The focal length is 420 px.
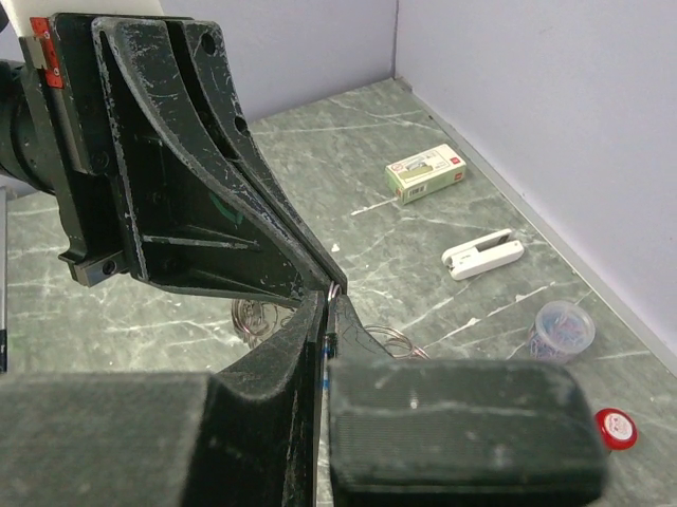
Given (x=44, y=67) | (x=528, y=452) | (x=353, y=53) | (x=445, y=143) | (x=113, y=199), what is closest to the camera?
(x=528, y=452)

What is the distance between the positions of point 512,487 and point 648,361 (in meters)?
0.58

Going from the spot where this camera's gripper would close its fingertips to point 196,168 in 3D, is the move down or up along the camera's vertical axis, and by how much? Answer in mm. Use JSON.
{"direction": "up", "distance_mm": 45}

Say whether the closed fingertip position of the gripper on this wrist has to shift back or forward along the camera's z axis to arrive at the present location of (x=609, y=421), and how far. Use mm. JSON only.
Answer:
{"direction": "forward", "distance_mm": 226}

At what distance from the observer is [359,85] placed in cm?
83.1

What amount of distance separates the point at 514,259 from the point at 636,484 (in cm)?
27.2

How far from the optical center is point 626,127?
445 mm

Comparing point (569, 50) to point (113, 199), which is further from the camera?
point (569, 50)

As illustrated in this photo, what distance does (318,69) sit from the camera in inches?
30.15

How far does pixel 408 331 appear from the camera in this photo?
51.2 cm

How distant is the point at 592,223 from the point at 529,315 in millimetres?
152

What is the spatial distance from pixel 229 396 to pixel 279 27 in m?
0.75

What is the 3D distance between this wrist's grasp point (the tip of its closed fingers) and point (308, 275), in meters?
0.02

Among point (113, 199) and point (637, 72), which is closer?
point (113, 199)

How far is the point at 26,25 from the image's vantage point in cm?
12.7

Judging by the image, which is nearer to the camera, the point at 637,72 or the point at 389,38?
the point at 637,72

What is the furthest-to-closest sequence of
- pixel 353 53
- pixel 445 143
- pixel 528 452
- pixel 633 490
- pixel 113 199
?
pixel 353 53
pixel 445 143
pixel 633 490
pixel 113 199
pixel 528 452

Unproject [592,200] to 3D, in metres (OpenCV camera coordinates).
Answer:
(0.314, -0.064, 0.526)

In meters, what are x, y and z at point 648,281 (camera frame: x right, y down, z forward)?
(0.365, 0.037, 0.496)

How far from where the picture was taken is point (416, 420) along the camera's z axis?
0.102 ft

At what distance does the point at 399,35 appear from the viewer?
2.545 feet

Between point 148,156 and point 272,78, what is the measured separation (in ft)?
2.11

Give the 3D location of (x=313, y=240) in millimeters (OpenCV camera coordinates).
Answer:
(-13, -4, 166)

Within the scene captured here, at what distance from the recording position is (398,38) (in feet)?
2.58

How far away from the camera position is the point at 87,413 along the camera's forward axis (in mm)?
31

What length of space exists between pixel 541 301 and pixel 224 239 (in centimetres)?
47.4

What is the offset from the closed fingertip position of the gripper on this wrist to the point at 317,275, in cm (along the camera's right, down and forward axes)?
(-0.8, -0.7, 0.9)
